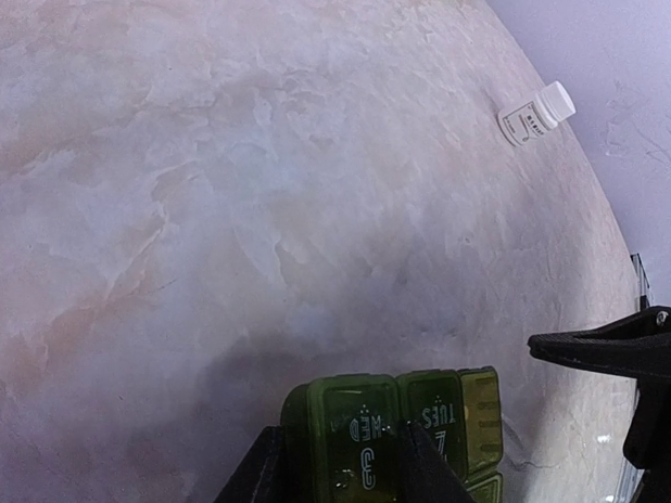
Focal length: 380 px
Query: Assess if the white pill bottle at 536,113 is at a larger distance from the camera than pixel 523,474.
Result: yes
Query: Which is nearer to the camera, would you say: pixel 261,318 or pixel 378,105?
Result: pixel 261,318
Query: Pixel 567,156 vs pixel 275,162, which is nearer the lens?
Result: pixel 275,162
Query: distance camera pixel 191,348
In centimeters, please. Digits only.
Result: 9.6
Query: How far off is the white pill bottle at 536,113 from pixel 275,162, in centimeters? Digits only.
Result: 22.1
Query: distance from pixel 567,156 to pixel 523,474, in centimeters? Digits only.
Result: 37.2
